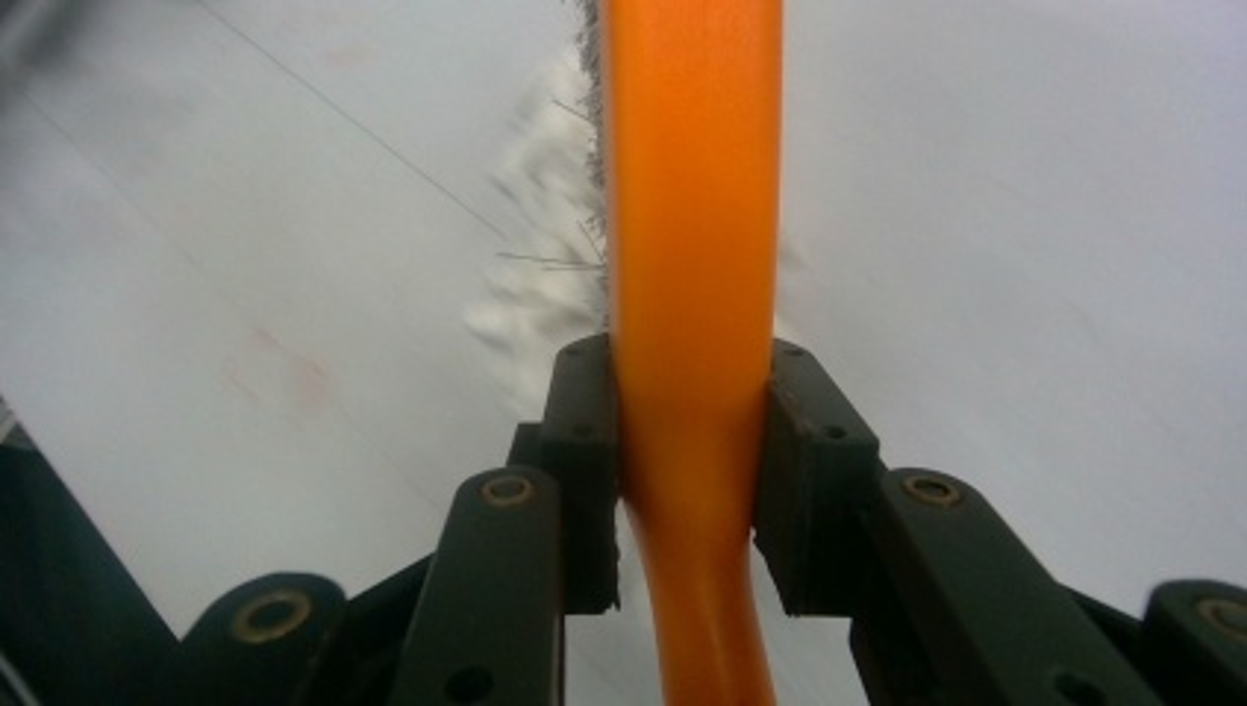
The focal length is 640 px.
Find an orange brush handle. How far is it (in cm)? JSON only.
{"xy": [689, 51], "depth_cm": 7.8}
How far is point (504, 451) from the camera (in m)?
0.226
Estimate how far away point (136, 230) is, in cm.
29.1
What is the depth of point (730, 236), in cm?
8.3
